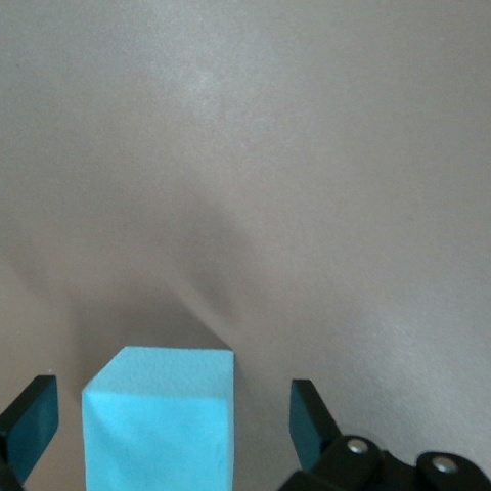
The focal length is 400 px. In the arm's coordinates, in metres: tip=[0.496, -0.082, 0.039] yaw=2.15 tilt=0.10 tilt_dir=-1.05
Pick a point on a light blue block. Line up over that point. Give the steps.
Light blue block: at (159, 404)
Spot straight below the gripper: (174, 399)
Offset right in the picture ≈ -0.004 m
Offset up in the picture ≈ 0.004 m
Picture right, in the arm's axes = (cos(yaw), sin(yaw)) = (cos(2.15), sin(2.15)) = (-0.547, 0.837)
Picture up, in the arm's axes = (-sin(yaw), cos(yaw)) = (-0.837, -0.547)
Move = offset right * picture right + offset up * picture up = -0.004 * (-0.547, 0.837) + 0.004 * (-0.837, -0.547) = (-0.001, -0.006) m
Goal = tip + move = (0.496, -0.082) + (-0.001, -0.006) = (0.495, -0.088) m
Length of the move = sqrt((-0.001)^2 + (-0.006)^2) = 0.006 m
Lined up before the move (within 0.02 m)? 0.006 < 0.02, so yes
